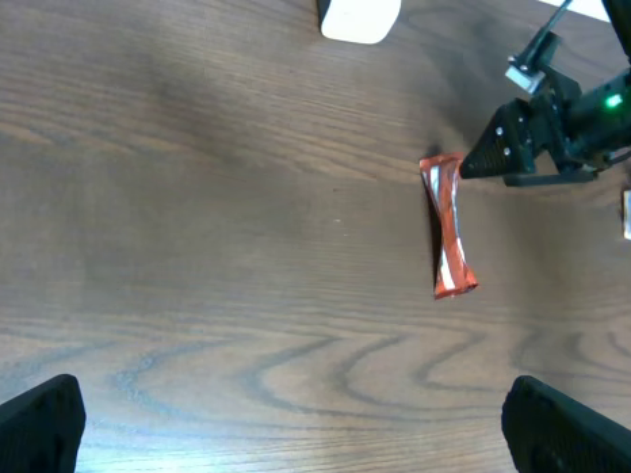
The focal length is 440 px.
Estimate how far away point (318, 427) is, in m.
0.436
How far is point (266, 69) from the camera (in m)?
0.510
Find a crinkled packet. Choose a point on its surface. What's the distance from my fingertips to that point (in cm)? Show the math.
Where the fingertips would meet: at (289, 400), depth ~ 9.5 cm
Crinkled packet: at (457, 278), depth ~ 50.6 cm
Forward = object depth - fingertip depth = 50.6 - 9.5 = 41.1 cm
Right of the fingertips ~ 18.9 cm
Down from the fingertips ~ 0.6 cm
Total distance = sqrt(forward**2 + right**2 + down**2) = sqrt(41.1**2 + 18.9**2 + 0.6**2) = 45.2 cm
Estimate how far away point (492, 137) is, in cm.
41.3
